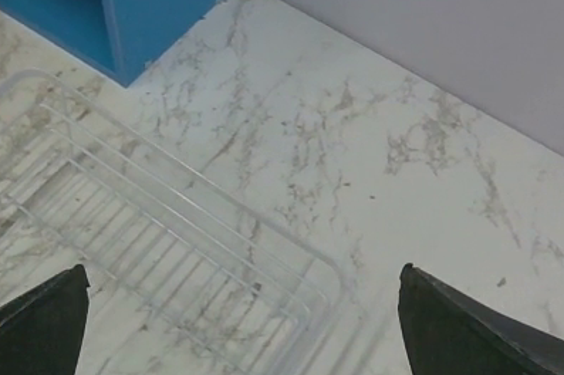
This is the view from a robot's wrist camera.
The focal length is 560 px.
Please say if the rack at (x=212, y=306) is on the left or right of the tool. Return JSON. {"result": "left"}
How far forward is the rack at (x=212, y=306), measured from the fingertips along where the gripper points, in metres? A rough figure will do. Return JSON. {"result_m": 0.17}
